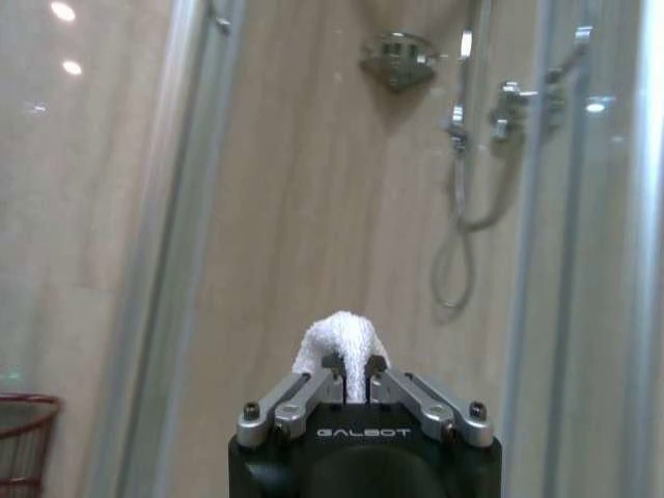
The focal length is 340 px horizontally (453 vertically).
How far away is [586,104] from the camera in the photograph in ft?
2.885

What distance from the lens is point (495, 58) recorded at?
1.101 metres

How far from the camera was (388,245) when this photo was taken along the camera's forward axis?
1.325 metres

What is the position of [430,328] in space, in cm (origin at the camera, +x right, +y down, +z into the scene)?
(30.6, 18.4, 111.0)

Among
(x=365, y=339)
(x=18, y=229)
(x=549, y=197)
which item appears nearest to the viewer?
(x=365, y=339)

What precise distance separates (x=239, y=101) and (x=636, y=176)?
3.345 feet

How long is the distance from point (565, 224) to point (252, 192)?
2.942 feet

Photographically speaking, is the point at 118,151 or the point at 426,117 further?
the point at 426,117

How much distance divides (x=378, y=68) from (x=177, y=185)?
833mm

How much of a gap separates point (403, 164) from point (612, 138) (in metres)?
0.702

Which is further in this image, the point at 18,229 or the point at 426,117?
the point at 426,117

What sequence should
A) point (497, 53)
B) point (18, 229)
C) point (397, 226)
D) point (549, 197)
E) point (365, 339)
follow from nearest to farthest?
point (365, 339) < point (18, 229) < point (549, 197) < point (497, 53) < point (397, 226)

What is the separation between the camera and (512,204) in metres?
1.006

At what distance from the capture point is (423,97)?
1.342 meters

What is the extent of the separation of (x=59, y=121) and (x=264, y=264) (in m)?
0.592

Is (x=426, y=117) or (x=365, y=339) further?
(x=426, y=117)

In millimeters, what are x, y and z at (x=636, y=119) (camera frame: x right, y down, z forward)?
(672, -225, 754)

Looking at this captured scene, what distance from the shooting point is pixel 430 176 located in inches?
49.73

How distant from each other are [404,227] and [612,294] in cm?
69.5

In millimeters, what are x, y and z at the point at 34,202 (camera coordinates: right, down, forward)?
(-738, -93, 809)

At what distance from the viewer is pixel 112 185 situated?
0.892m

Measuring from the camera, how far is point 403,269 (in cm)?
125.2

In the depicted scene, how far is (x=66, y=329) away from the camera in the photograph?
840mm
